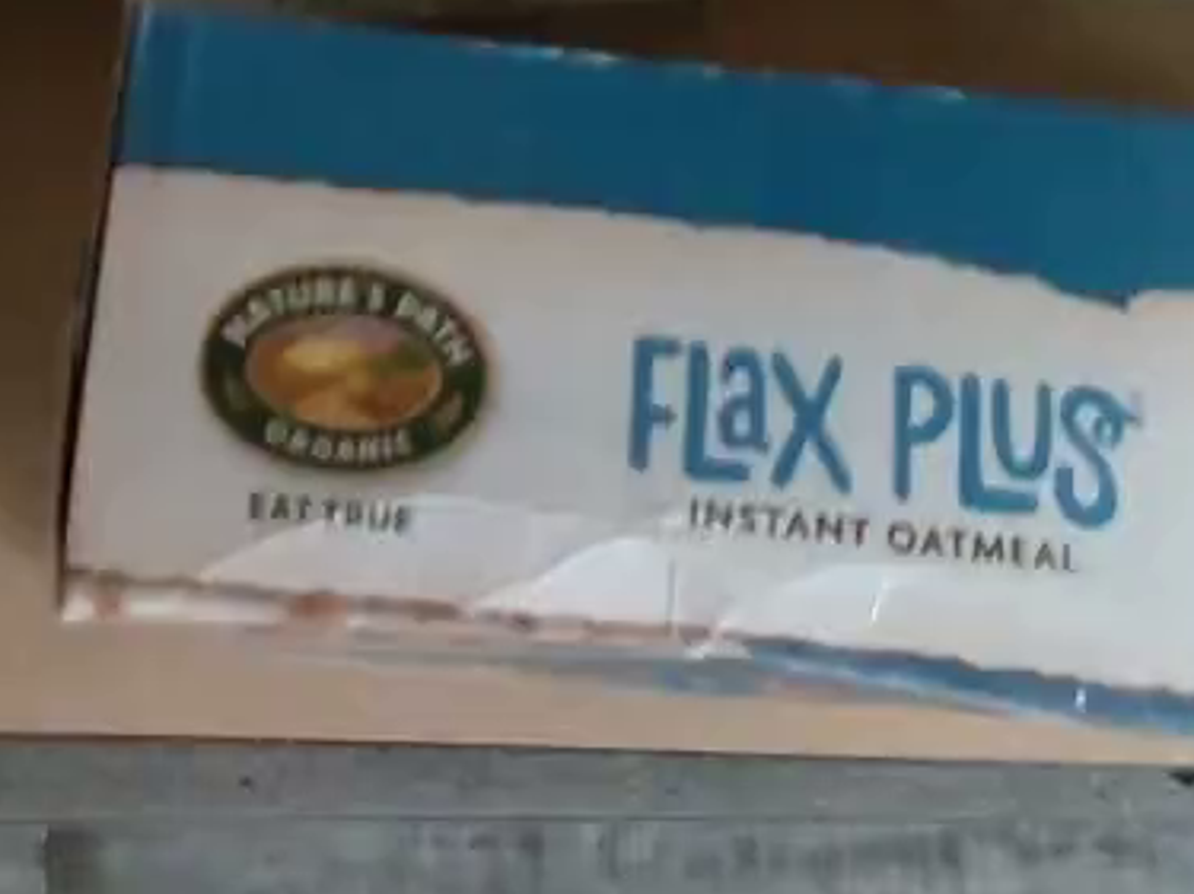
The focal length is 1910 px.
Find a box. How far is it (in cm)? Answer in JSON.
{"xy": [491, 348], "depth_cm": 19.7}
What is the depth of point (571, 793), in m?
0.465
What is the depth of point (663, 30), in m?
0.417
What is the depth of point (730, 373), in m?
0.197
